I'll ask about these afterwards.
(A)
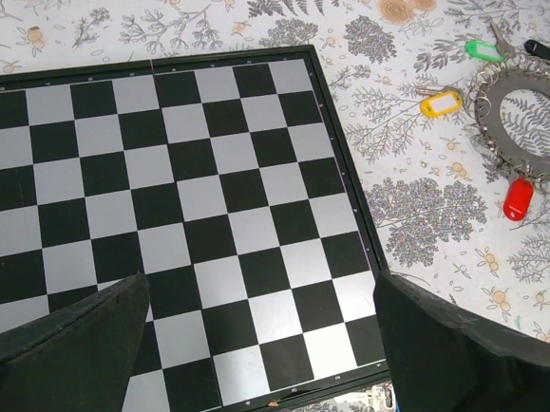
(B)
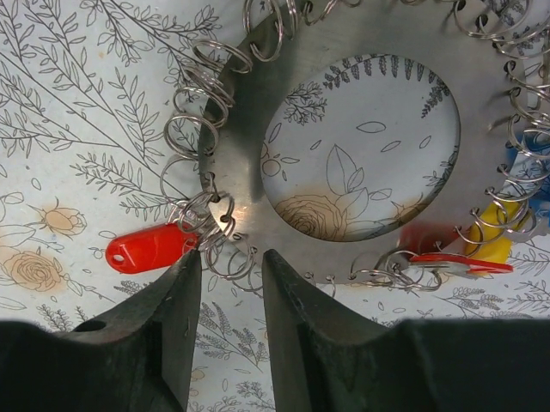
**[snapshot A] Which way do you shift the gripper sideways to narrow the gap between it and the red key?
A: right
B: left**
A

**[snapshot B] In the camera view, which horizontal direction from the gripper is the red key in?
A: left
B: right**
A

